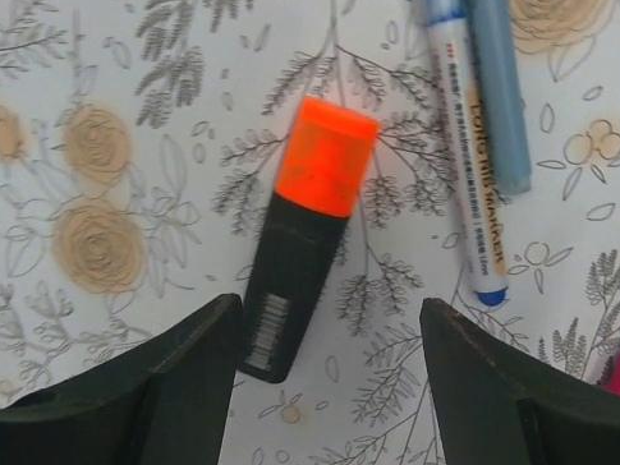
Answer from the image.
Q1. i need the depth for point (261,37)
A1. 16.7cm.

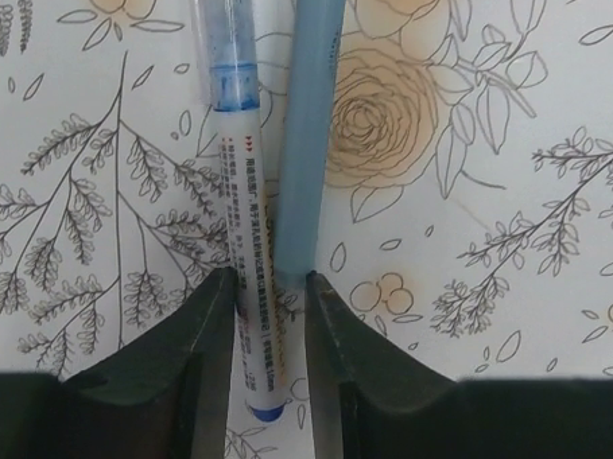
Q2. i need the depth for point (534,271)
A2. 15.1cm.

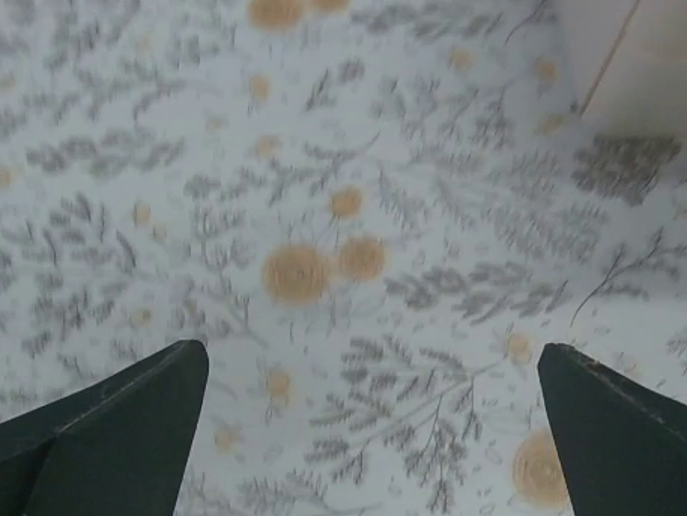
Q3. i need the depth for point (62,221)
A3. 38.3cm.

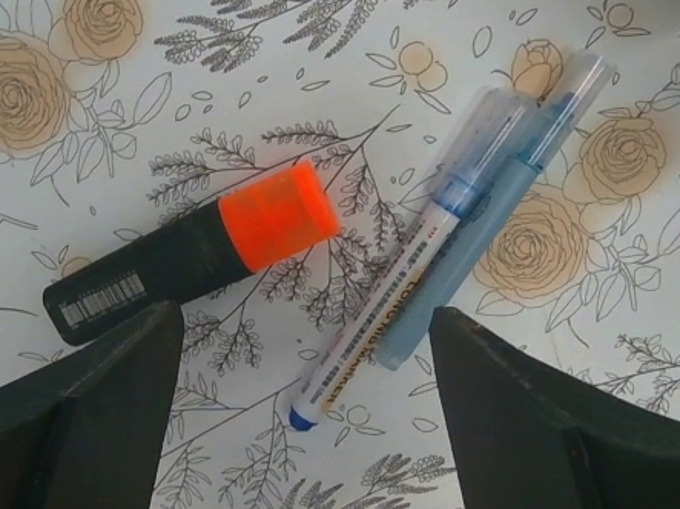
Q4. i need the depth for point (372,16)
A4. 19.1cm.

